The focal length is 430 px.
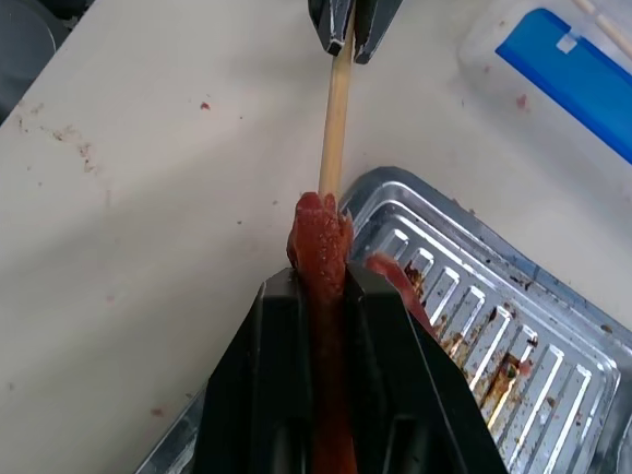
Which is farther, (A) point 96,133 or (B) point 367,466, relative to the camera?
(A) point 96,133

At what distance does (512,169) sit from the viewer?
0.701 feet

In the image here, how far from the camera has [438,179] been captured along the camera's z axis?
0.669 feet

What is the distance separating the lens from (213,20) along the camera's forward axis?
20.7 cm

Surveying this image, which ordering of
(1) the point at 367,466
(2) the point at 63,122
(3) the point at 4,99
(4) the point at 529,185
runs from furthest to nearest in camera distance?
(3) the point at 4,99
(4) the point at 529,185
(2) the point at 63,122
(1) the point at 367,466

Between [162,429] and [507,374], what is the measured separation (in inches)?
5.32

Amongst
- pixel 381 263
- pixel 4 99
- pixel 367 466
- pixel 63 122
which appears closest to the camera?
pixel 367 466

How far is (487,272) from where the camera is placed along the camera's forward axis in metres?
0.189

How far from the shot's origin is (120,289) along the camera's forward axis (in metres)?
0.162

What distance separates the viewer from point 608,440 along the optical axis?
17.3 centimetres

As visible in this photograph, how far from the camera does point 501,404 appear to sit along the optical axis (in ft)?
0.564

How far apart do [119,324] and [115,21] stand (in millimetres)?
141

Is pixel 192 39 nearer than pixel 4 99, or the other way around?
pixel 192 39

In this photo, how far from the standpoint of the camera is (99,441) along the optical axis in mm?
143

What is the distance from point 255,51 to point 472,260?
5.49 inches

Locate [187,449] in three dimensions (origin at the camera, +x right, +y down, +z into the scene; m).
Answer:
(-0.041, 0.067, 0.133)

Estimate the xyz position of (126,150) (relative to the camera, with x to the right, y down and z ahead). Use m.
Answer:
(-0.081, -0.037, 0.182)

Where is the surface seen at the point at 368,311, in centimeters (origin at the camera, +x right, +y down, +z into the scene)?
(0.9, 1.2, 7.1)

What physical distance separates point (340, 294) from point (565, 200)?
6.96 inches

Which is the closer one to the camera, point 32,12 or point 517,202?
point 517,202

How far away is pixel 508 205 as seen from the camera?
8.13 inches

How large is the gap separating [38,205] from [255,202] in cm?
8.6
